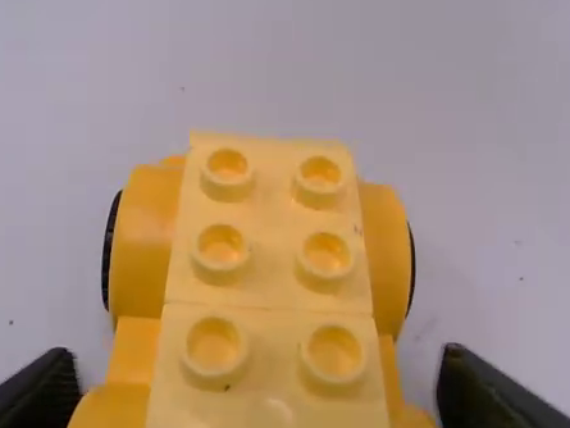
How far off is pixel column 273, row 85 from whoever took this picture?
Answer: Roughly 16.8 centimeters.
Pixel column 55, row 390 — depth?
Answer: Roughly 8.6 centimeters.
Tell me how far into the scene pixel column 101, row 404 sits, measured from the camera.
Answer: Roughly 7.1 centimeters.
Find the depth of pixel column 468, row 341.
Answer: Roughly 12.1 centimeters.
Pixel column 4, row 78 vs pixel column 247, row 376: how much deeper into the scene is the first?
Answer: Roughly 8.6 centimeters.
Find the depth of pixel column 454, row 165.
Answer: Roughly 15.6 centimeters.
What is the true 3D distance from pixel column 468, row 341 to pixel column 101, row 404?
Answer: Roughly 8.5 centimeters.
